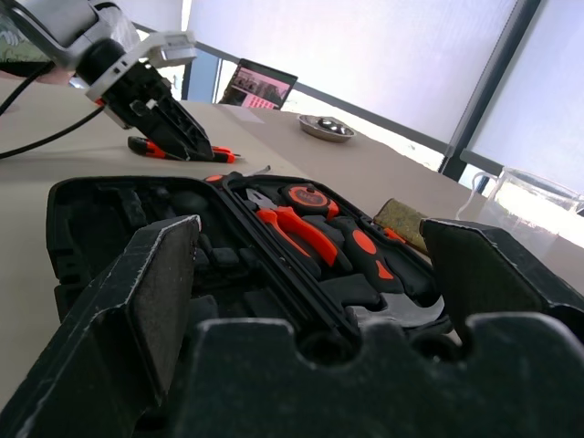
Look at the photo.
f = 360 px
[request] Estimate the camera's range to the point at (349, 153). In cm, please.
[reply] 72.4
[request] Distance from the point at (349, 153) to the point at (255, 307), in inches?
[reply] 21.1
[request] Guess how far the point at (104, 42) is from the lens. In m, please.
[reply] 0.330
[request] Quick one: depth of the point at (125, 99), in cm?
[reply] 35.4
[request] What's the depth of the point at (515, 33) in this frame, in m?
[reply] 0.836
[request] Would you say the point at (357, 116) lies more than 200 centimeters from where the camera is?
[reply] No.
